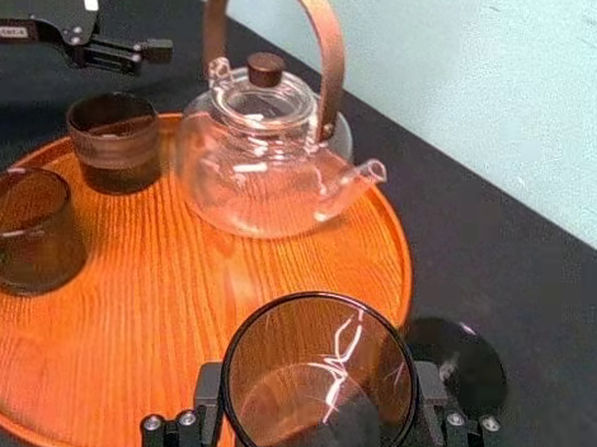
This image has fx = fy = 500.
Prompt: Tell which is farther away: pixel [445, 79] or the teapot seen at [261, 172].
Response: Pixel [445, 79] lies farther out.

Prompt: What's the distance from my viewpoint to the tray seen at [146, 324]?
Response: Depth: 326 mm.

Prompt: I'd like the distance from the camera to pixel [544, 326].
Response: It's 353 mm away.

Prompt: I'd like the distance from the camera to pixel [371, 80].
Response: 563 mm, roughly.

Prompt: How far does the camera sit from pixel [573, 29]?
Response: I'd estimate 374 mm.

